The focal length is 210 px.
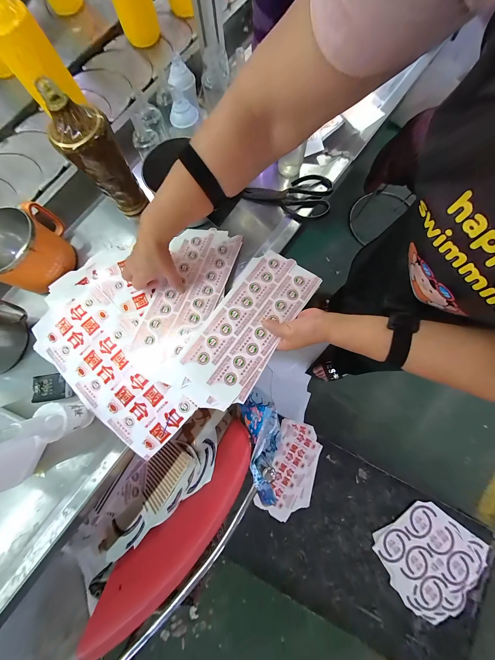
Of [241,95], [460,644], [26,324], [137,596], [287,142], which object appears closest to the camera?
[241,95]

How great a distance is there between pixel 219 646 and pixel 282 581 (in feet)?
1.366

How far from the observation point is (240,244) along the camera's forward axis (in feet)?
1.464

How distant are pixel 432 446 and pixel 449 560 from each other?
37.8cm

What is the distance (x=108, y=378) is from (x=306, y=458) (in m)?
0.822

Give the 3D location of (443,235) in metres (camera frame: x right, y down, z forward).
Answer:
(0.190, -0.091, 0.205)

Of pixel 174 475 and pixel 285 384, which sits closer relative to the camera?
pixel 174 475

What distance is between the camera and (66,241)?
47.2cm

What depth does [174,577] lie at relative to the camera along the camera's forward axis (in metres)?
0.321

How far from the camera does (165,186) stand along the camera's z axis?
288mm

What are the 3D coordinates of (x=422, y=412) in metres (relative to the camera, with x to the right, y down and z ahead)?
(0.825, 0.388, 0.992)

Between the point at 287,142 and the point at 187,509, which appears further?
the point at 187,509

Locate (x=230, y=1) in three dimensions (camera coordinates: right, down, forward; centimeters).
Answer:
(-4.1, -82.5, 53.0)

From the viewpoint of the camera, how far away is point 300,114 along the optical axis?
221 mm

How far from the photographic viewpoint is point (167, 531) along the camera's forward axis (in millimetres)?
397

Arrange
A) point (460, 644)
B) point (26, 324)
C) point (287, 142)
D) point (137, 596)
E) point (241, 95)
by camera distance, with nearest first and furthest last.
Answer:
point (241, 95) → point (287, 142) → point (137, 596) → point (26, 324) → point (460, 644)

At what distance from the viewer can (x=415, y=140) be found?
75.9 centimetres

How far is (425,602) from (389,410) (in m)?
0.641

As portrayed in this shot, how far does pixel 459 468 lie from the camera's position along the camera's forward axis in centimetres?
92.7

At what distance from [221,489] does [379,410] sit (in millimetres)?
921

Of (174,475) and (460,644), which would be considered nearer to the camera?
(174,475)

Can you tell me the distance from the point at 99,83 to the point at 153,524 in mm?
1050

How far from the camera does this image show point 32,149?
1.629ft
